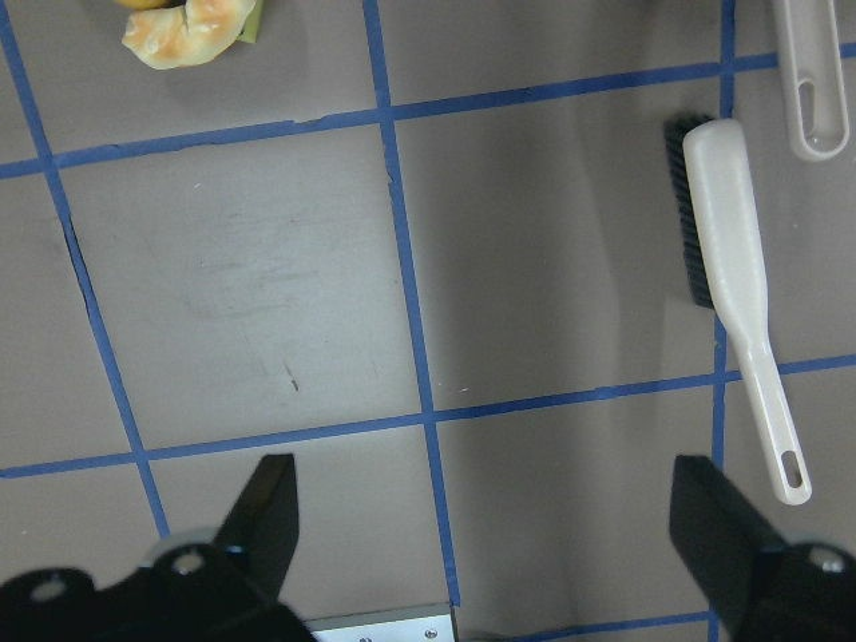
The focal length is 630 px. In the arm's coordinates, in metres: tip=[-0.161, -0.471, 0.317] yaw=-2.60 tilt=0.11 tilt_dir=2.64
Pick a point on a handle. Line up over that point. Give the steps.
Handle: pixel (783, 454)
Where the gripper would land: (439, 243)
Offset right in the picture ≈ 0.237 m
Offset up in the picture ≈ -0.142 m
Picture right, in the arm's axes = (cos(yaw), sin(yaw)) = (cos(-2.60), sin(-2.60)) = (-0.857, -0.516)
Picture up, in the arm's axes = (-sin(yaw), cos(yaw)) = (0.516, -0.857)
Move = offset right × picture right + offset up × picture up = 0.237 × (-0.857, -0.516) + (-0.142) × (0.516, -0.857) = (-0.276, -0.001) m
New position = tip + move = (-0.161, -0.471) + (-0.276, -0.001) = (-0.437, -0.472) m
Distance to move = √((-0.276)² + (-0.001)²) = 0.276 m
Lined up before moving (within 0.02 m)? 0.276 ≥ 0.02, so no
